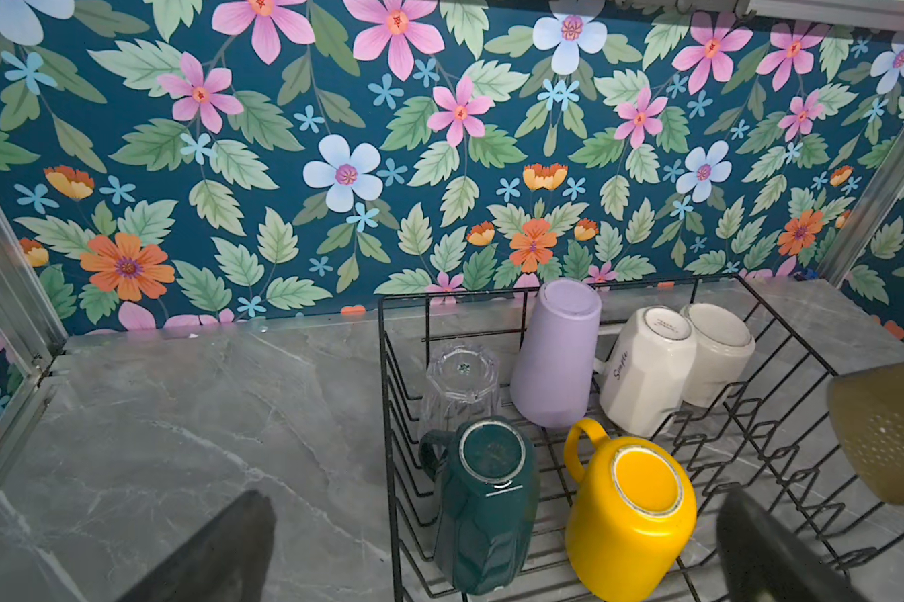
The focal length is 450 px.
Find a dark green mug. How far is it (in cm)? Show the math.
Pixel: (484, 465)
Edge pixels: (472, 421), (496, 588)
Span in pixels = sqrt((496 - 472)^2 + (588 - 421)^2) = 169 px
Physical span: about 12.2 cm
Depth = focal length * physical span / span in pixels = 450 * 12.2 / 169 = 32.5 cm
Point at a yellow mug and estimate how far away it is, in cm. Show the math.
Pixel: (632, 521)
Edge pixels: (571, 512), (696, 510)
Span in pixels = sqrt((696 - 571)^2 + (512 - 510)^2) = 125 px
Physical span: about 8.8 cm
Depth = focal length * physical span / span in pixels = 450 * 8.8 / 125 = 31.7 cm
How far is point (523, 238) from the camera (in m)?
0.631
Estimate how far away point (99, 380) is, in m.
0.476
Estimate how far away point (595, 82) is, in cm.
54.2
